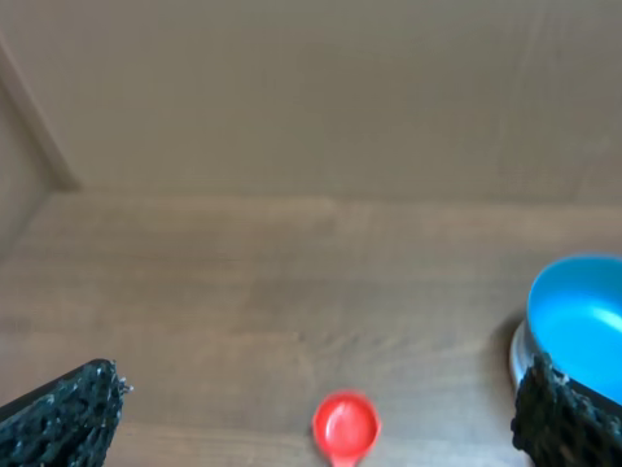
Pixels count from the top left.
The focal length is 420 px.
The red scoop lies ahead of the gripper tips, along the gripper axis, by 23.8 centimetres.
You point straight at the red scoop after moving 2.1 centimetres right and 29.5 centimetres down.
